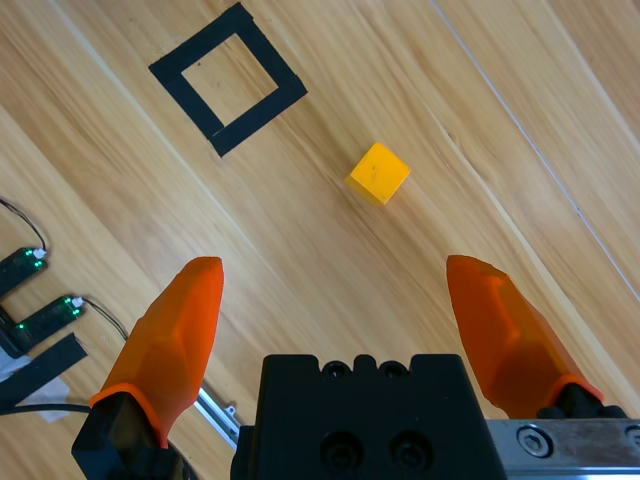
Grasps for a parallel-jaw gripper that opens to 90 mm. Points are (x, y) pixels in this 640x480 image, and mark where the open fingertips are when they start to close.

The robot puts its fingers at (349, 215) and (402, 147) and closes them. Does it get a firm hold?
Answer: Yes

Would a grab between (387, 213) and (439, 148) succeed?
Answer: No

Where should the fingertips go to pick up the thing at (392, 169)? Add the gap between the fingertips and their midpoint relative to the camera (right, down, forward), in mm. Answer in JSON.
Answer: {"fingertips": [[346, 156], [397, 198]], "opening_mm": 62, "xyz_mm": [49, -66, 368]}

